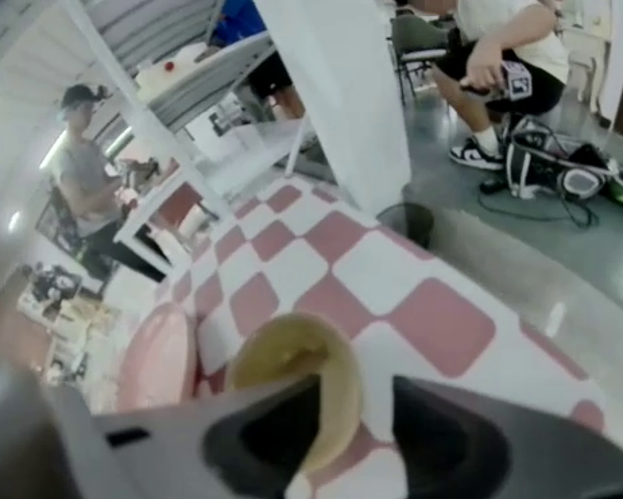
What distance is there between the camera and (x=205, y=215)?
262.9 cm

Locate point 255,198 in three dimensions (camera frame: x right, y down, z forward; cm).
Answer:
(-12.4, -11.2, 45.2)

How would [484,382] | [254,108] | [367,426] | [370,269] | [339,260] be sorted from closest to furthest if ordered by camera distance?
1. [484,382]
2. [367,426]
3. [370,269]
4. [339,260]
5. [254,108]

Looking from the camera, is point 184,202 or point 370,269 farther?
point 184,202

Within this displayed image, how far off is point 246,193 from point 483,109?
182.8 cm

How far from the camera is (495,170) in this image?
1.959 ft

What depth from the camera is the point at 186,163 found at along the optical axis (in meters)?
0.602

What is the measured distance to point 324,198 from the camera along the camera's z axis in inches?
12.75

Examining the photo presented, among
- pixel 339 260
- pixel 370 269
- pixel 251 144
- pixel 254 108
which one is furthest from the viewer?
pixel 254 108

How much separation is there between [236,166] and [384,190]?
67.5 centimetres

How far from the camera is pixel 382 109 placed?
22.74 inches

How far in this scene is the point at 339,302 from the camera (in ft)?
0.640

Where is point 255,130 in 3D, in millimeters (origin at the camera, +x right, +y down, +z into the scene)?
(-426, -862, 1407)

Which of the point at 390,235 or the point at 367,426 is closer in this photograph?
the point at 367,426

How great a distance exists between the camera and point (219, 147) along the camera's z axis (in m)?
1.651

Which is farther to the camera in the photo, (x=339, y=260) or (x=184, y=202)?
(x=184, y=202)

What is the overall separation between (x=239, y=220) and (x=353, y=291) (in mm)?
315

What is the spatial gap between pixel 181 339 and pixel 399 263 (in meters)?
0.326

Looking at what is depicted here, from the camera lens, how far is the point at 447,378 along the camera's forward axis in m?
0.107

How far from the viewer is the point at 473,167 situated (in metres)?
0.704

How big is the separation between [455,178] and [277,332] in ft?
3.049

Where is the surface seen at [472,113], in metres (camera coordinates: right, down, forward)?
(0.557, -0.534, 0.539)

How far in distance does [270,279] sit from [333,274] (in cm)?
9.2
